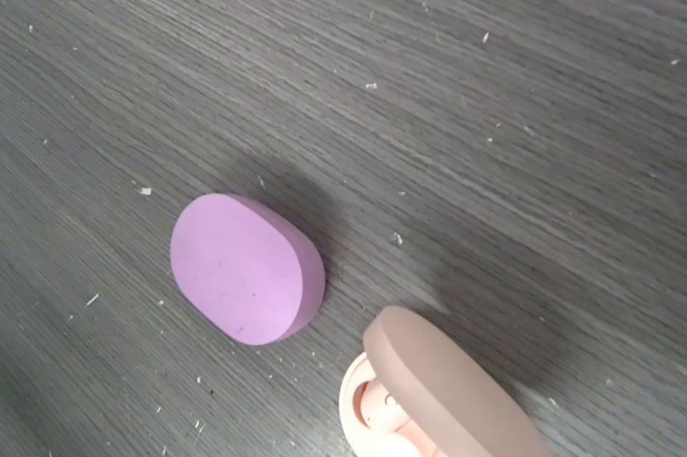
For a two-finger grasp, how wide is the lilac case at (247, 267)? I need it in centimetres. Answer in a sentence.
The real width of the lilac case at (247, 267) is roughly 6.0 cm.
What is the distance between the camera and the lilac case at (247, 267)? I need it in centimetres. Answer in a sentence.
In this image, the depth of the lilac case at (247, 267) is roughly 17.0 cm.
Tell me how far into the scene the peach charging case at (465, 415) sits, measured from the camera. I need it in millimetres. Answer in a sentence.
The camera sees the peach charging case at (465, 415) at a depth of 117 mm.
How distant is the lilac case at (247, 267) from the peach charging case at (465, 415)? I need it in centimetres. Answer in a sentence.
The distance separating the peach charging case at (465, 415) and the lilac case at (247, 267) is roughly 8.6 cm.
